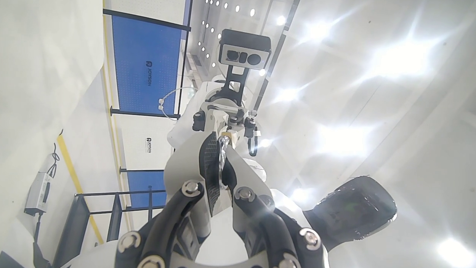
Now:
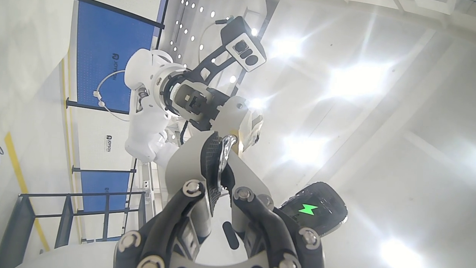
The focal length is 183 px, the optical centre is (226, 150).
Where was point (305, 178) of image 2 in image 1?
[348, 170]
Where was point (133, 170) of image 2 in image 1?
hidden
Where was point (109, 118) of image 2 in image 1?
[148, 122]
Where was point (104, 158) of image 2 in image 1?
[146, 158]
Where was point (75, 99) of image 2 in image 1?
[118, 107]
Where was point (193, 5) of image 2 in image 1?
[217, 3]
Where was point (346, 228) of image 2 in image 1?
[396, 226]
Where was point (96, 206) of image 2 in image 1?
[142, 202]
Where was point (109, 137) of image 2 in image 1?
[149, 139]
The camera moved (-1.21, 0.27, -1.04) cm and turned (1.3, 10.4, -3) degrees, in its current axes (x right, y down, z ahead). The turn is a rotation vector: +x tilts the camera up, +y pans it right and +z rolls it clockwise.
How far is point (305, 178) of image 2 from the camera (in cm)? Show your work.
Match in image 1: (348, 170)
Lens distortion: small
Without the rotation = (348, 170) rotated by (-1.3, -10.4, 3) degrees = (304, 177)
Disparity in x = 304 - 305 = -1 px, too small to triangulate
Depth by eye ≈ 397.9 cm
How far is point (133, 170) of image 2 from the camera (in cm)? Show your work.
Match in image 1: hidden, so can't triangulate
Depth by eye ≈ 369.3 cm
